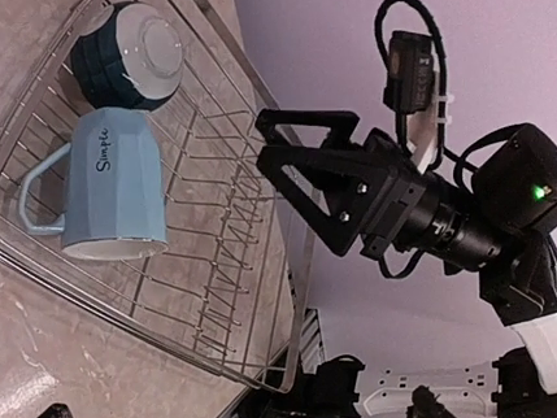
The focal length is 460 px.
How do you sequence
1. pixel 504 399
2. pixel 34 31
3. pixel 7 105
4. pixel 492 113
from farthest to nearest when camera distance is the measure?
pixel 492 113
pixel 504 399
pixel 34 31
pixel 7 105

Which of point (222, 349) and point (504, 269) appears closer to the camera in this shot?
point (504, 269)

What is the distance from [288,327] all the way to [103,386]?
433 millimetres

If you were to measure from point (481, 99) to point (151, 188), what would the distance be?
545 mm

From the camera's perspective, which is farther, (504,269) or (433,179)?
(504,269)

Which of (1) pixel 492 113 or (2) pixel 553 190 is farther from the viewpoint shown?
(1) pixel 492 113

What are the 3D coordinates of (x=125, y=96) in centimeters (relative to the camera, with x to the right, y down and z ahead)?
(-12.9, -9.6, 36.7)

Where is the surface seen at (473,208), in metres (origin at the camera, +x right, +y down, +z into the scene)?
(0.143, 0.000, 0.317)

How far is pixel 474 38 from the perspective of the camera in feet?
2.093

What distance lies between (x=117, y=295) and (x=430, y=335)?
58.5cm

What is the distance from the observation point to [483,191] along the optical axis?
1.002 feet

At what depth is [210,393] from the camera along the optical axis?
0.542 meters

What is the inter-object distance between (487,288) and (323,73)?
50.7 centimetres

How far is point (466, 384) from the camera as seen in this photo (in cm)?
51.3

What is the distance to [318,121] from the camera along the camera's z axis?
298 mm

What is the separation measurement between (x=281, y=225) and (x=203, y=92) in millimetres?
272

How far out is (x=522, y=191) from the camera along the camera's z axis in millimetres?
289

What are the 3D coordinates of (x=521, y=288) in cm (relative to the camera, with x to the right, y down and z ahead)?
(19.2, 6.3, 32.5)

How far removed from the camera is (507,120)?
0.647 m

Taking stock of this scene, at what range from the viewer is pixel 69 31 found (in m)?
0.371

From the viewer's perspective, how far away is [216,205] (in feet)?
1.950

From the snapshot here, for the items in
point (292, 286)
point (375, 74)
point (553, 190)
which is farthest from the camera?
point (292, 286)

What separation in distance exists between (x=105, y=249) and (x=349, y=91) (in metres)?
0.530
